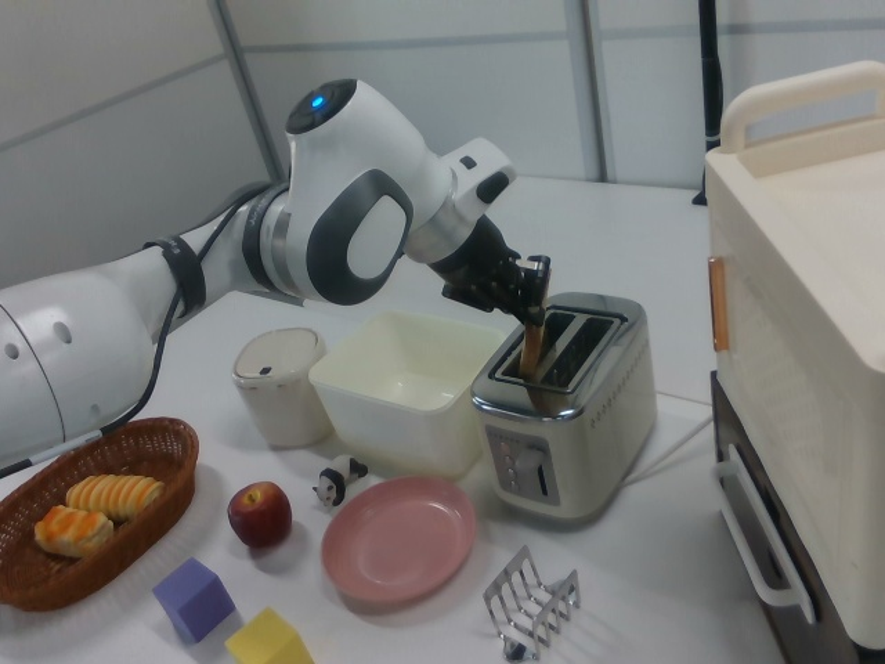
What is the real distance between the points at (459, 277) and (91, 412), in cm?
37.9
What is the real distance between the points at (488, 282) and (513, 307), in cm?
5.9
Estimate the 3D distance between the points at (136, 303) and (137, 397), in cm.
6.4
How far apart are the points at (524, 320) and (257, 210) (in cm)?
33.0
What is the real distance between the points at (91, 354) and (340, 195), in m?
0.232
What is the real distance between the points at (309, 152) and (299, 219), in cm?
5.3
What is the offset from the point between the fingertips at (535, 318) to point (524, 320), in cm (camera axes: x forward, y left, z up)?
-1.0, 1.3, -0.2
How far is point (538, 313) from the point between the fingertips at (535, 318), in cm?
2.7
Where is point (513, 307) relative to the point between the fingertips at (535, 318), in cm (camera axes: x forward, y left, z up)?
-2.5, 2.6, 1.1
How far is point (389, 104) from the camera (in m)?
0.691
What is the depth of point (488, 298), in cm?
86.8
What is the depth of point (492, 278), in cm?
83.5
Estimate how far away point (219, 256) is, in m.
0.717
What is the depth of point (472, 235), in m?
0.782
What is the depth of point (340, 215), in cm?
65.6
